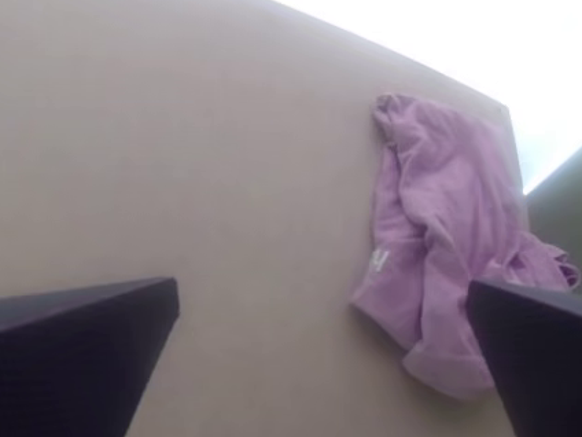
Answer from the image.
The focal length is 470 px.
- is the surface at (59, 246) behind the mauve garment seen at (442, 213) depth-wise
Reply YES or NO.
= NO
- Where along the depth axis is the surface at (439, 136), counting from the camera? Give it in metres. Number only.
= 0.428
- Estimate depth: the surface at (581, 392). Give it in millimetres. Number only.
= 61
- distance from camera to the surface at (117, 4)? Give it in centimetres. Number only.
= 41.5
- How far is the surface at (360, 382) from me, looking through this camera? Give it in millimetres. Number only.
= 303
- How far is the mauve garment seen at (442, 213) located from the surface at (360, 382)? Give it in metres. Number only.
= 0.145
